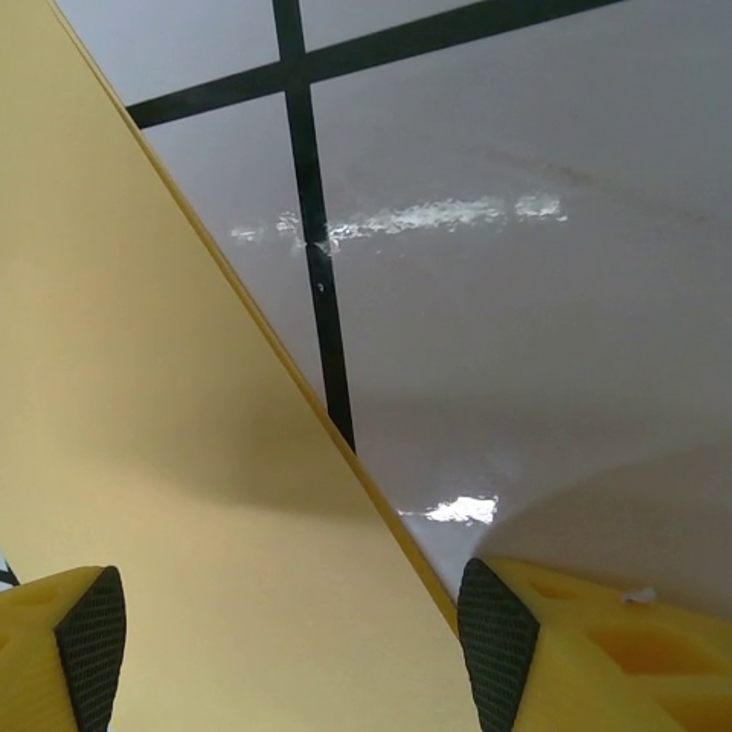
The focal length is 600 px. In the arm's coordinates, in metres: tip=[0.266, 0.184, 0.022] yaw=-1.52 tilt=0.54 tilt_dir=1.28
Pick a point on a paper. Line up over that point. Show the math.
Paper: at (83, 368)
Where the gripper would land: (328, 551)
Gap right in the image ≈ -0.054 m
Gap up in the image ≈ 0.027 m
Image right, in the arm's axes = (cos(yaw), sin(yaw)) = (cos(-1.52), sin(-1.52)) = (0.051, -0.999)
Image up, in the arm's axes = (-sin(yaw), cos(yaw)) = (0.999, 0.051)
Move = gap right × image right + gap up × image up = -0.054 × (0.051, -0.999) + 0.027 × (0.999, 0.051) = (0.024, 0.055) m
New position = tip + move = (0.266, 0.184) + (0.024, 0.055) = (0.290, 0.239) m
Length of the move = √(0.024² + 0.055²) = 0.060 m
Lined up to begin with (within 0.02 m)? 0.060 ≥ 0.02, so no
